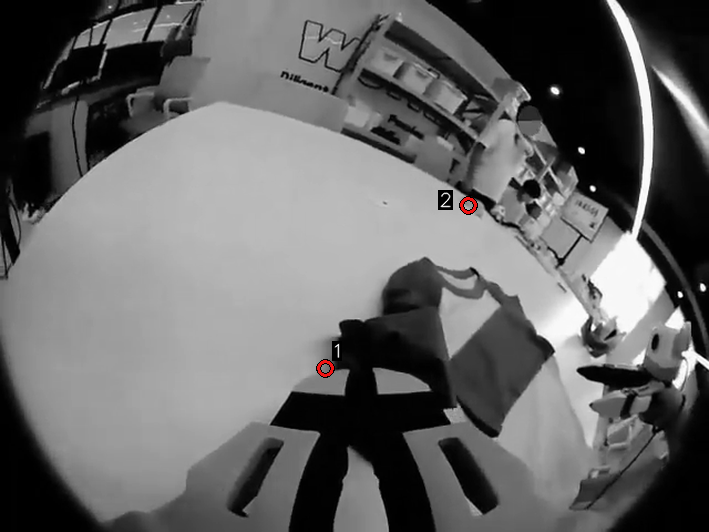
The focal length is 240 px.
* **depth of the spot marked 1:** 14cm
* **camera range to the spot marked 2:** 93cm
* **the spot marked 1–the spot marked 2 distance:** 99cm
